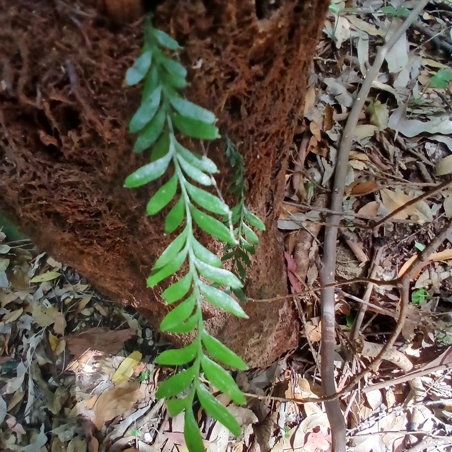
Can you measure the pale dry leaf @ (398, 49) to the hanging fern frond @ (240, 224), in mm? 342 millimetres.
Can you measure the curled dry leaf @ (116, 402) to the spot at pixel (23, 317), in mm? 137 millimetres.
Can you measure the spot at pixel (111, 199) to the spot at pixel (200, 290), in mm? 103 millimetres.
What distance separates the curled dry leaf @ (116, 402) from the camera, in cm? 57.0 centimetres.
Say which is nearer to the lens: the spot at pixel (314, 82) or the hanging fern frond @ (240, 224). The hanging fern frond @ (240, 224).
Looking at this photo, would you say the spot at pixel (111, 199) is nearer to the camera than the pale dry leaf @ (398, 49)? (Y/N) Y.
